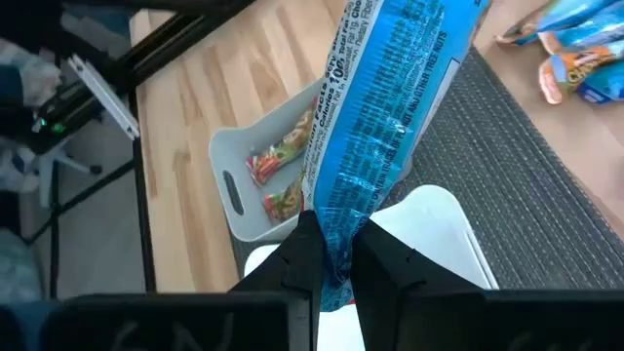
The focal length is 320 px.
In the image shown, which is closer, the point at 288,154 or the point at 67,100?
the point at 288,154

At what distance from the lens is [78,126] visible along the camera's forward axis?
0.651 meters

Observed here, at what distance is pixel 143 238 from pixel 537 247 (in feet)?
1.609

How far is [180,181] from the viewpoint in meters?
0.475

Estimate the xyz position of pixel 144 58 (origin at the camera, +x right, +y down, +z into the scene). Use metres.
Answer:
(-0.307, -0.214, 0.586)

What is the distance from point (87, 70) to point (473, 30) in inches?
24.01

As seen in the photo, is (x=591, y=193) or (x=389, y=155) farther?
(x=591, y=193)

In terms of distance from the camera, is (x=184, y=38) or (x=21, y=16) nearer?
(x=21, y=16)

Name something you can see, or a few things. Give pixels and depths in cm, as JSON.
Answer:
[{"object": "blue granola bar", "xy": [389, 107], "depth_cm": 7.8}]

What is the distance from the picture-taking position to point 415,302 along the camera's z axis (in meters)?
0.056

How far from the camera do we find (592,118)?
0.924ft

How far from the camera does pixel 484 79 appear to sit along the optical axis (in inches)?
13.00

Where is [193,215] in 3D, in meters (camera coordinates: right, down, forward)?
(-0.164, 0.060, 0.446)

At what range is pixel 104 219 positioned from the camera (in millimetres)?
1786

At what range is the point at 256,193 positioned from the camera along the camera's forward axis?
38.8 cm

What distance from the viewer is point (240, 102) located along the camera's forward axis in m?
0.468

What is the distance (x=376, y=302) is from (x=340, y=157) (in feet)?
0.120

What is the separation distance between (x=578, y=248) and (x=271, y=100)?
36.9 cm
